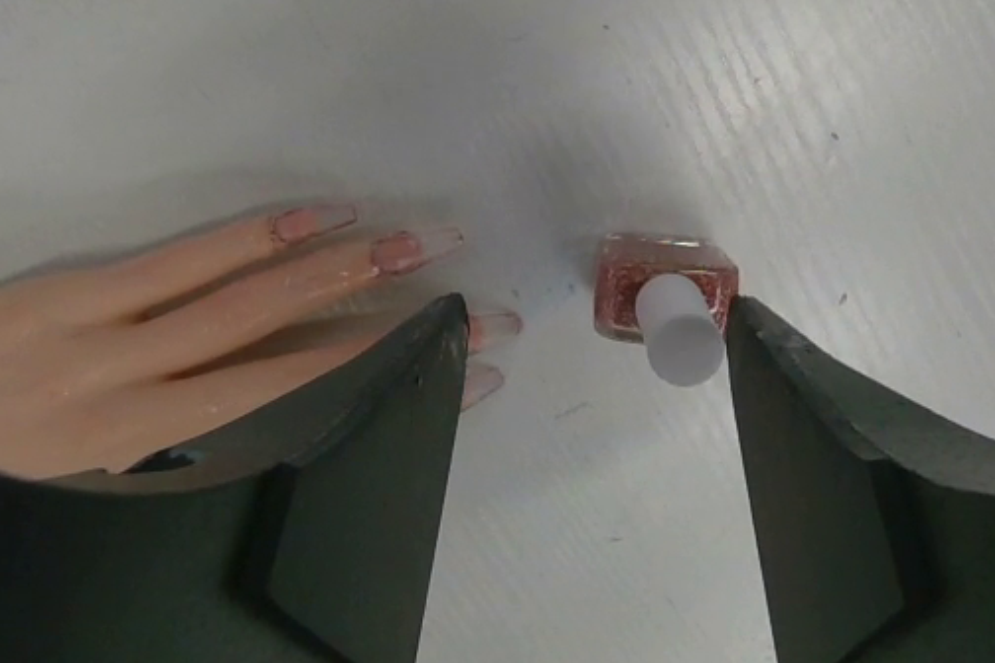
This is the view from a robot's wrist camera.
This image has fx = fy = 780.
Where should a robot be, left or right of the small polish bottle seen at 668,289, to pull it away from the side edge of the picture it's nearest? Return JSON. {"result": "left"}
Measured horizontally, which side edge of the photo is a shorter distance from the small polish bottle seen at 668,289: right or left? Return JSON. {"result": "right"}
